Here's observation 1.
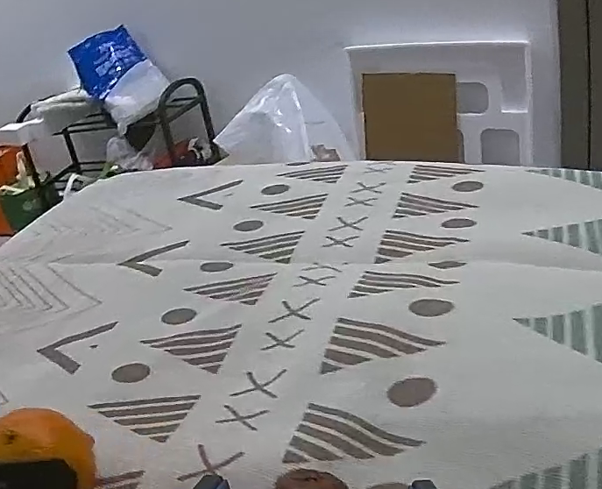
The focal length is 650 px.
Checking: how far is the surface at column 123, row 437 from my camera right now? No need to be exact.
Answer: 0.25 metres
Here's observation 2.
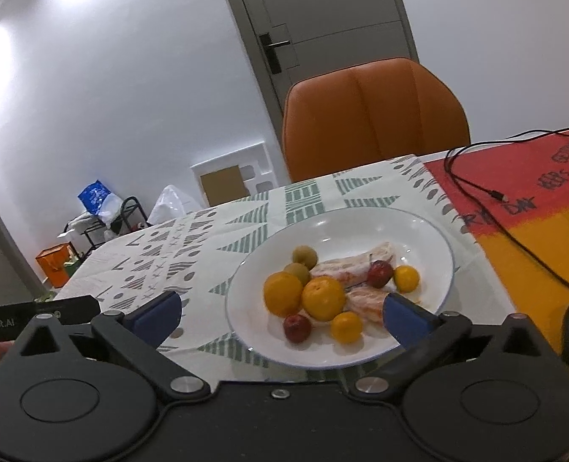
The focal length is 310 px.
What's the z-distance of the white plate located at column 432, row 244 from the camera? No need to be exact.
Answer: 0.27 metres
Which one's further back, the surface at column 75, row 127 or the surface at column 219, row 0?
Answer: the surface at column 75, row 127
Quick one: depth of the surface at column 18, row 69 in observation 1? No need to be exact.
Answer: 2.14 metres
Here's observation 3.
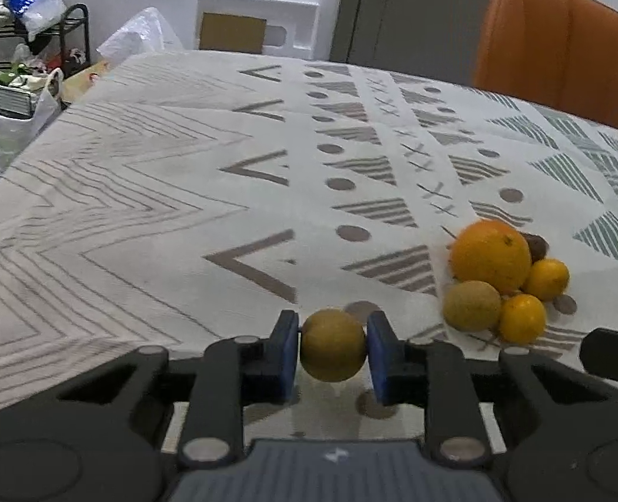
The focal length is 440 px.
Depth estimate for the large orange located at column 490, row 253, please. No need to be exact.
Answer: 0.20 metres
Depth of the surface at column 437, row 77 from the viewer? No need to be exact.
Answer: 1.61 metres
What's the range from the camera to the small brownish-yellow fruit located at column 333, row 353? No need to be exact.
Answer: 0.13 metres
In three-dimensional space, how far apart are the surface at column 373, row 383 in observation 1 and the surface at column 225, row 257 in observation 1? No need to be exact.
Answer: 0.15 metres
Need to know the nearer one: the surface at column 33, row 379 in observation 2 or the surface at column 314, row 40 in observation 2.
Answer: the surface at column 33, row 379 in observation 2
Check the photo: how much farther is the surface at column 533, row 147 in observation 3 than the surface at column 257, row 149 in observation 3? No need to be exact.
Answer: 0.07 metres
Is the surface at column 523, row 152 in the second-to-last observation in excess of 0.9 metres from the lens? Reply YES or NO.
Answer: NO
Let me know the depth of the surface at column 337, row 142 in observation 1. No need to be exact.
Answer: 1.64 metres
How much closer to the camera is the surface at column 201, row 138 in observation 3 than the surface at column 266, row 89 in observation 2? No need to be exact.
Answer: 1.29 metres
